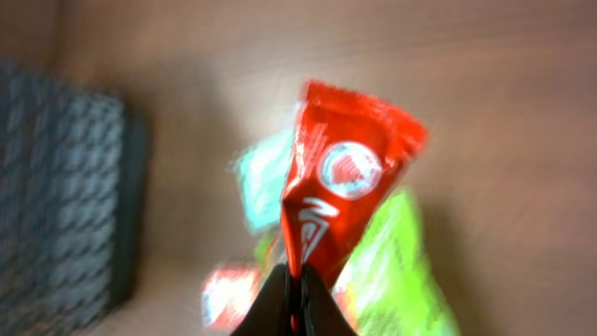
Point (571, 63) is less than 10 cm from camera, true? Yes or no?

No.

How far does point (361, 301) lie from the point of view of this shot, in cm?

Depth: 23.1 cm.

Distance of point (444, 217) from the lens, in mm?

248 mm, roughly.

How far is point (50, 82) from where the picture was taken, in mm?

Estimated at 370 mm.

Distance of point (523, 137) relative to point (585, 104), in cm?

About 4.2 cm.

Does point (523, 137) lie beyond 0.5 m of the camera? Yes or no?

No.

